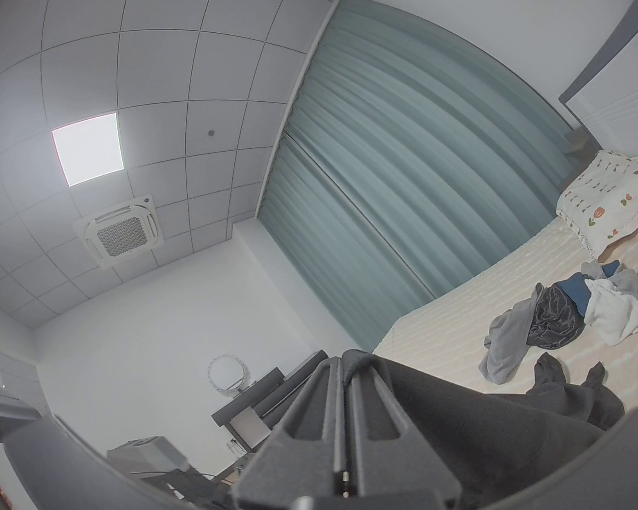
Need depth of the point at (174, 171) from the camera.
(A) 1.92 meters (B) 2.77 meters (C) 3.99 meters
(A)
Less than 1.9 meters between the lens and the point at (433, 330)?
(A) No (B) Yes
(B)
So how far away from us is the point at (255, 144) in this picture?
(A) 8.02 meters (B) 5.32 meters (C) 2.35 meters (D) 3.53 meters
(C)
